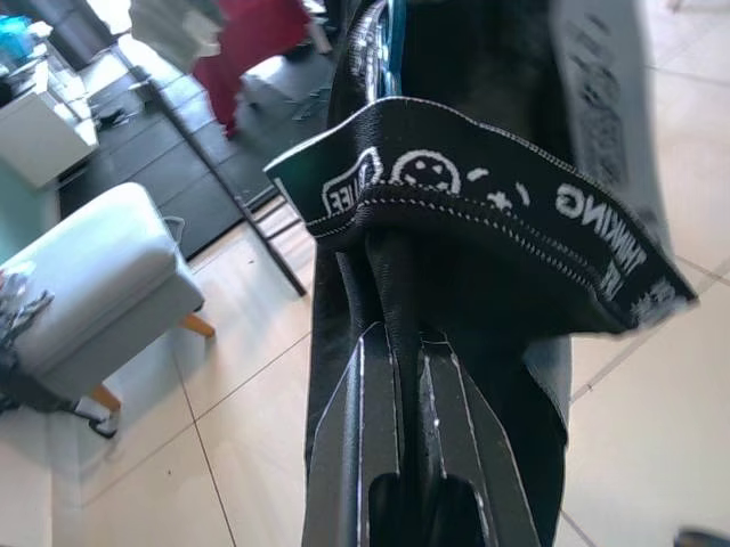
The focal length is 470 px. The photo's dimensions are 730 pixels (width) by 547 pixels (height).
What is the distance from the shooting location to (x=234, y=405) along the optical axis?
1093 millimetres

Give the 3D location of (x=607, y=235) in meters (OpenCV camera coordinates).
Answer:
(0.051, -0.008, 0.099)

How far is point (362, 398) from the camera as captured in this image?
7.3cm

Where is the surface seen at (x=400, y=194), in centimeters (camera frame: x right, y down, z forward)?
(0.6, -1.5, 9.1)

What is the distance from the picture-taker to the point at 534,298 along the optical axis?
0.104 meters

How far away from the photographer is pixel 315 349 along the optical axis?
0.130 meters

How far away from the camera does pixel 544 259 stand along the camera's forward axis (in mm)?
98

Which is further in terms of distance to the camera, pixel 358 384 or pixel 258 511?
pixel 258 511

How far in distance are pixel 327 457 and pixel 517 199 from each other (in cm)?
6.0

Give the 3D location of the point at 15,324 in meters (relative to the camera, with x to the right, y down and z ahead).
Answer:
(-0.763, 0.113, 0.989)

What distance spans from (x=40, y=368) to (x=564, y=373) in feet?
3.725

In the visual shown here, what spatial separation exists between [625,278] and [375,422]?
0.088 metres

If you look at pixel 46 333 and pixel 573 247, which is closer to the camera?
pixel 573 247

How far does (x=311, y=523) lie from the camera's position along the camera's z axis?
0.062 metres

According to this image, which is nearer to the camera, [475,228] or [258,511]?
[475,228]

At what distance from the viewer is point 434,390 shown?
0.075 metres

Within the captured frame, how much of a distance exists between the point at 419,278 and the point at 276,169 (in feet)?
0.140

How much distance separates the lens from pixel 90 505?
1045 mm

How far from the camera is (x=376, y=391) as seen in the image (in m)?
0.074

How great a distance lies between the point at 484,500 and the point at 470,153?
61mm
